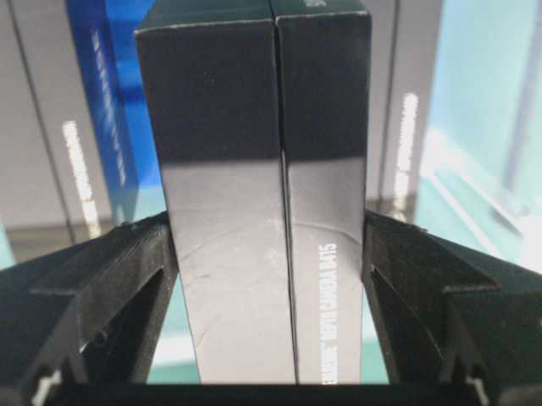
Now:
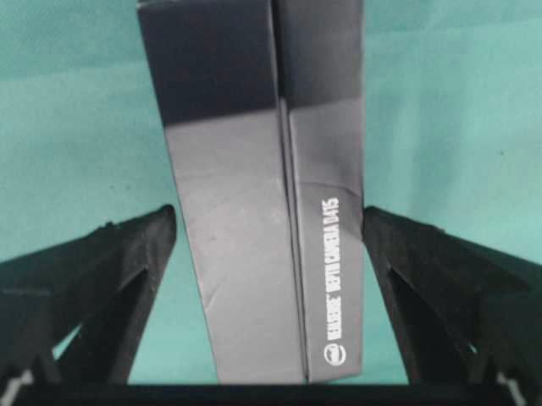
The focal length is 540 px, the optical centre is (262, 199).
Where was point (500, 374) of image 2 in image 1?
on the gripper
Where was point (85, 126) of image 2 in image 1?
hidden
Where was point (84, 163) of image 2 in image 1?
hidden
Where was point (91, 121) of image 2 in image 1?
hidden
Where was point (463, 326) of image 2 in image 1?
on the gripper
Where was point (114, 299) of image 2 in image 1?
on the gripper
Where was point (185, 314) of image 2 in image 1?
out of view
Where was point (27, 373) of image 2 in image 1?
on the gripper
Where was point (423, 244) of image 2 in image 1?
on the gripper
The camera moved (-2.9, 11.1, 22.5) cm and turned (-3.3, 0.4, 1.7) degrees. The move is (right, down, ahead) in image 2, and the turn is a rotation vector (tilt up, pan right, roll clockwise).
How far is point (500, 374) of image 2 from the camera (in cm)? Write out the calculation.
Match in image 1: it moves with the camera, so can't triangulate
Estimated depth ≈ 8.6 cm
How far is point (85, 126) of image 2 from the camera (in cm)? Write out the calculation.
Match in image 1: hidden, so can't triangulate
Estimated depth ≈ 22.2 cm
